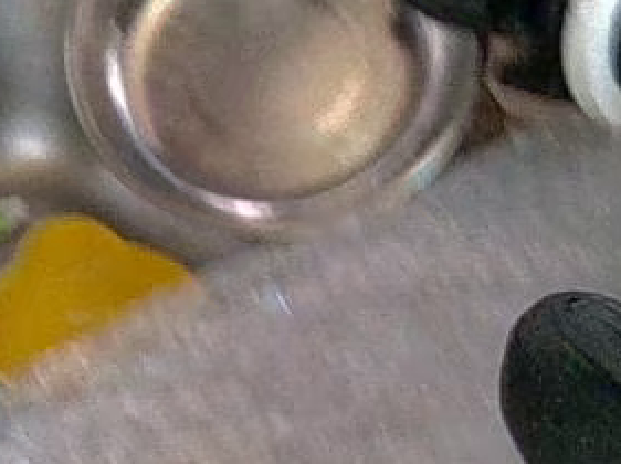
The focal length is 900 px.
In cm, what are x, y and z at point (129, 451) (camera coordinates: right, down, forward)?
(-3.6, 4.4, 17.3)

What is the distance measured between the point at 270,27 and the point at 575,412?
0.311 metres

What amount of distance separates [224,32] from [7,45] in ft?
0.618

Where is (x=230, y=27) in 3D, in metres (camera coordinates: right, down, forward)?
(-0.035, -0.086, 0.379)

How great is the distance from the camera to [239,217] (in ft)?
1.202

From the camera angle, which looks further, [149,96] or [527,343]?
[149,96]

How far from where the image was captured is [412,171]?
1.189 ft

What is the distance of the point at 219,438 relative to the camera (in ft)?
0.590

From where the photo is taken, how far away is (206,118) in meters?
0.373

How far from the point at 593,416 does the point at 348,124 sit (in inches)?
11.77

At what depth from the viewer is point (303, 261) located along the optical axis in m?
0.234

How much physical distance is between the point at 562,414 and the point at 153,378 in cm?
11.4

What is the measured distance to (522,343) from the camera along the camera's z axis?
10.4 centimetres

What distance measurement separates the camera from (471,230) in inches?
10.40

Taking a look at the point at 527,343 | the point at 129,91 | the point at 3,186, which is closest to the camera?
the point at 527,343

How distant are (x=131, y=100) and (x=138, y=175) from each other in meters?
0.033

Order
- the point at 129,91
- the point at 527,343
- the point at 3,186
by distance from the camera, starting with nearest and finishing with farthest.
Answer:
the point at 527,343, the point at 129,91, the point at 3,186

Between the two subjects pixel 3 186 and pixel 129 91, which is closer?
pixel 129 91

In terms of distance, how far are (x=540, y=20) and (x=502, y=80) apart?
42 mm

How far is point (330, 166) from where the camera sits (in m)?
0.377

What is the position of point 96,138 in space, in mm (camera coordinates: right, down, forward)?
(-89, -39, 358)

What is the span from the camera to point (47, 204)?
521mm

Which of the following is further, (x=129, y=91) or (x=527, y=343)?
(x=129, y=91)
